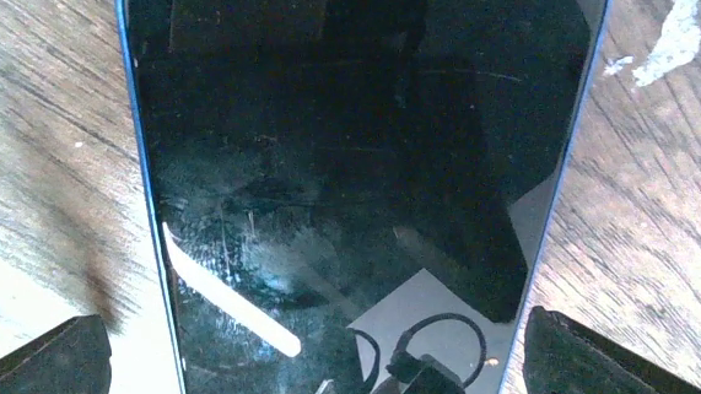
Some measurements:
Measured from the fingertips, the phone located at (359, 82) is 53 mm away.
